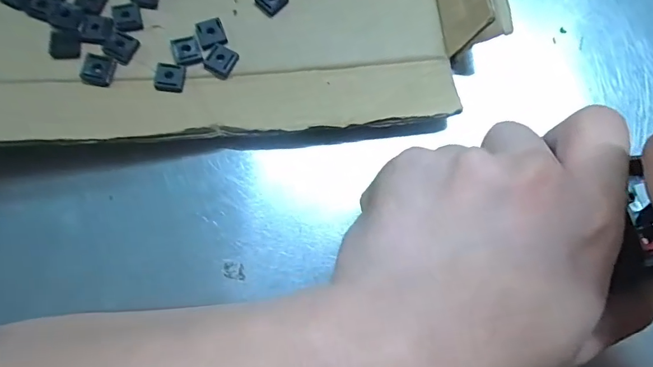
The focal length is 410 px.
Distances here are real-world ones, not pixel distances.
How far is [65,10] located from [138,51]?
0.04m

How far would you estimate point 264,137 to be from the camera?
194 millimetres

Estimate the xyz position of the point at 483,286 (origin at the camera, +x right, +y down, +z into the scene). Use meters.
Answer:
(0.046, 0.031, 0.122)

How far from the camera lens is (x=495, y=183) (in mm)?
127

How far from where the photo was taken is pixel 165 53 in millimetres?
204

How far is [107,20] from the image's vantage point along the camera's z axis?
20.4cm

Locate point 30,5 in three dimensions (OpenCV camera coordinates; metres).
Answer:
(-0.146, -0.088, 0.204)

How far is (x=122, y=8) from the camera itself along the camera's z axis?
0.21m

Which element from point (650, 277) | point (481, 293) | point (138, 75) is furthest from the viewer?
point (138, 75)

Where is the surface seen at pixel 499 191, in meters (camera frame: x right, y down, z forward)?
(0.053, 0.002, 0.126)

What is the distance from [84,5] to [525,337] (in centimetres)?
23.9

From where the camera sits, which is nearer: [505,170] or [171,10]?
[505,170]

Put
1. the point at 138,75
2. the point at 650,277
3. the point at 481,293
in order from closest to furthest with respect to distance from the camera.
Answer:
the point at 481,293
the point at 650,277
the point at 138,75

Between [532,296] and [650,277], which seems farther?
[650,277]

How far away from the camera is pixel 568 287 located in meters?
0.13

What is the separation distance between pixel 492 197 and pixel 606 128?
6.1 cm

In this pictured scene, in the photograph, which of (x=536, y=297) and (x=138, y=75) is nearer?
(x=536, y=297)

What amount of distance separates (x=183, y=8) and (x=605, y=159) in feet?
0.65

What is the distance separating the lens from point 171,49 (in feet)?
0.67

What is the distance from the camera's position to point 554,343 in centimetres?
13.2

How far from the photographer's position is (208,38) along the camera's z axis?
206 mm

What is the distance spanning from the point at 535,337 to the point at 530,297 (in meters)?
0.01
